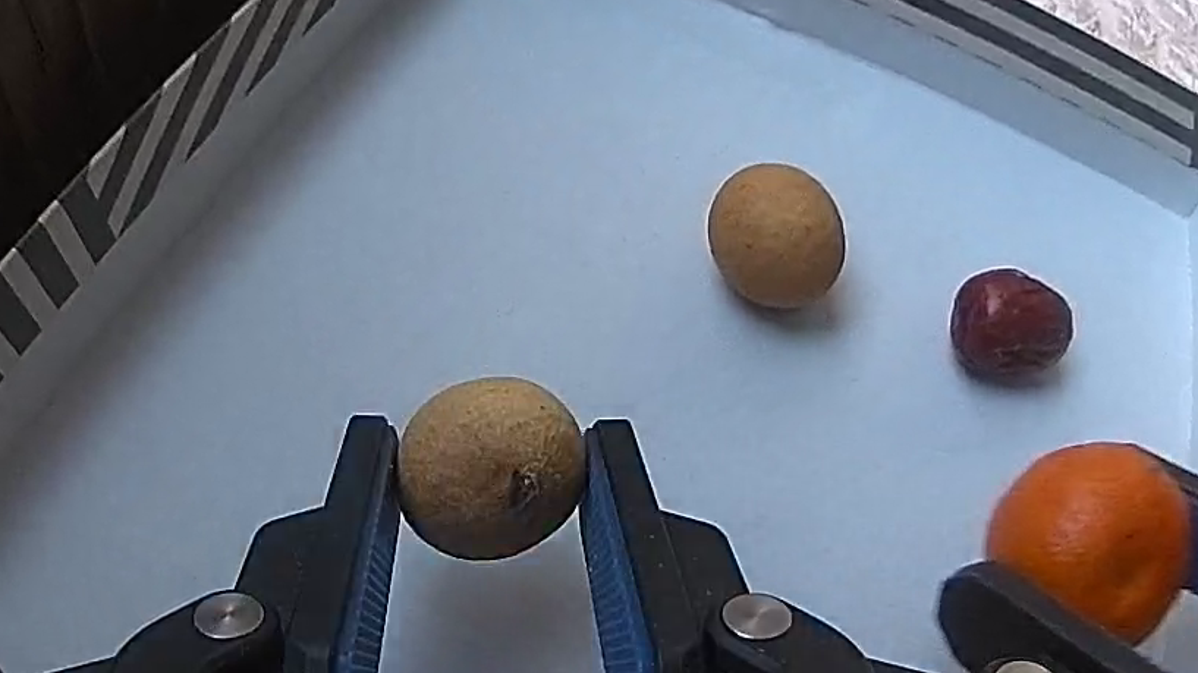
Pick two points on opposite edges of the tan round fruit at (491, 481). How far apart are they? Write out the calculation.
True size ≈ 2.3 cm
Opposite edges: (491, 377), (491, 559)
Apparent size = 559 - 377 = 182 px
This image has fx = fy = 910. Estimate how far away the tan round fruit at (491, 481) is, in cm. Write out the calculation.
Depth = focal length × true size / apparent size = 910 × 2.3 / 182 = 11.5 cm
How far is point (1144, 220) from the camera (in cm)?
19.1
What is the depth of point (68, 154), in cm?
31.5
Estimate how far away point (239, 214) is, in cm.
18.1
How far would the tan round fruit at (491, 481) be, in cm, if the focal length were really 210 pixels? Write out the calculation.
Depth = focal length × true size / apparent size = 210 × 2.3 / 182 = 2.7 cm
